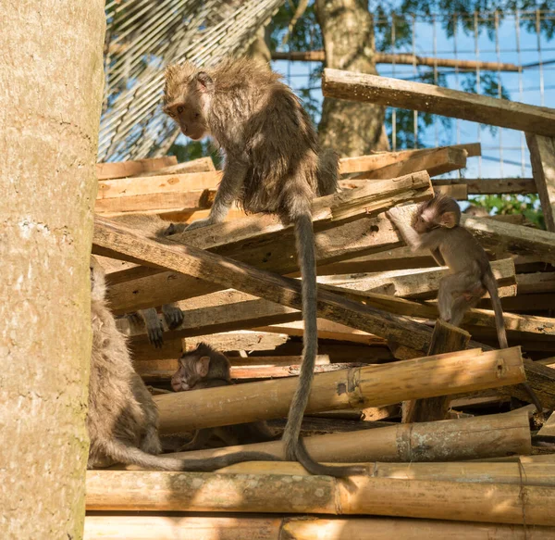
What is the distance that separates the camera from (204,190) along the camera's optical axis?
718 cm

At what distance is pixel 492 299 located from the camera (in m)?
6.59

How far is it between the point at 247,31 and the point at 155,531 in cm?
764

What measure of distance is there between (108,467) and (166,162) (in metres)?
4.35

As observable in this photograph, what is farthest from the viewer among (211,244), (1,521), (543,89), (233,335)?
(543,89)

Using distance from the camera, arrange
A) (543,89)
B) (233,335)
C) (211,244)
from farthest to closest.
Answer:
1. (543,89)
2. (233,335)
3. (211,244)

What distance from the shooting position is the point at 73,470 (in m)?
2.98

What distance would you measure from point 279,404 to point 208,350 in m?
1.42

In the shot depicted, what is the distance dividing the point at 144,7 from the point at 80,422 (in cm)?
807

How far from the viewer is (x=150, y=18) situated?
1019cm

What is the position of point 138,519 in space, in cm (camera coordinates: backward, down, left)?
(-440, 131, 73)

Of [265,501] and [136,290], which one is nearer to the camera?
[265,501]

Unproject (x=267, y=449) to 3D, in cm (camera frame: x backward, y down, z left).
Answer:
(-496, 106, 6)

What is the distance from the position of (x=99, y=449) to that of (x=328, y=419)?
1.91 meters

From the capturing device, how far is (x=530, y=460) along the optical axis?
4574 millimetres

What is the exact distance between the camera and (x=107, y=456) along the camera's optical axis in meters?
4.84

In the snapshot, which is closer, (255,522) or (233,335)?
(255,522)

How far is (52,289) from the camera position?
2961 millimetres

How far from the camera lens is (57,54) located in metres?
3.10

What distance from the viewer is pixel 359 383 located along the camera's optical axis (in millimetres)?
4945

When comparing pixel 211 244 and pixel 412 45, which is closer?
pixel 211 244

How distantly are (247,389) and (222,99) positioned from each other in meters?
2.54

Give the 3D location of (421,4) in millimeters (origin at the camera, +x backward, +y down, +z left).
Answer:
(-17344, -5502, -2981)
